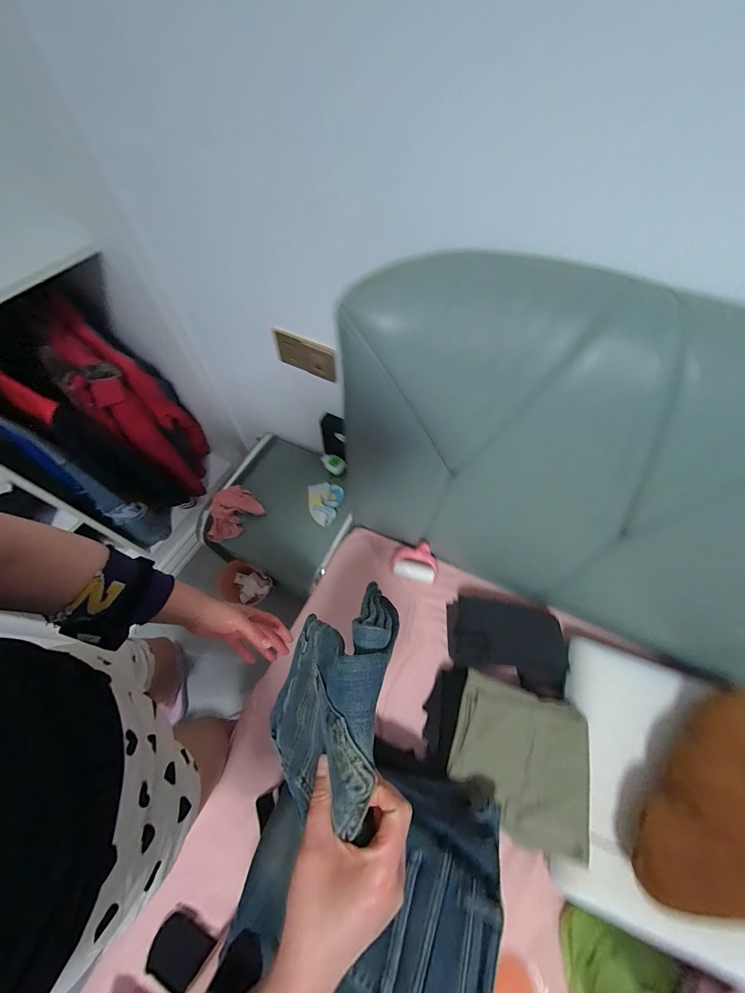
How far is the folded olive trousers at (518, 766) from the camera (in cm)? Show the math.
Edge pixels: (469, 671), (586, 862)
Physical span ≈ 40.2 cm
Apparent span = √((586 − 469)² + (862 − 671)²) = 224 px
Focal length ≈ 320 px
Distance from the camera = focal length × physical span / apparent span = 320 × 40.2 / 224 = 57.4 cm
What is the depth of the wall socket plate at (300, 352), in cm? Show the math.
Edge pixels: (272, 331), (337, 381)
Physical span ≈ 19.8 cm
Apparent span = √((337 − 272)² + (381 − 331)²) = 82 px
Distance from the camera = focal length × physical span / apparent span = 320 × 19.8 / 82 = 77.3 cm
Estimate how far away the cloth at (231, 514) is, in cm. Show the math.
Edge pixels: (208, 513), (265, 513)
Physical span ≈ 17.1 cm
Apparent span = 265 − 208 = 57 px
Distance from the camera = focal length × physical span / apparent span = 320 × 17.1 / 57 = 96.0 cm
